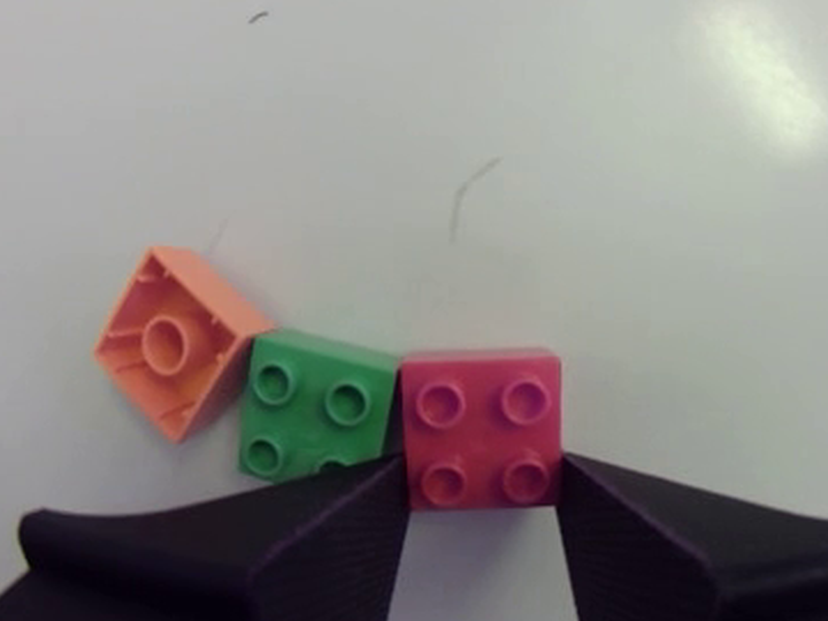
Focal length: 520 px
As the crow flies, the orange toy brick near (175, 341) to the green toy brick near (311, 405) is 4 cm.
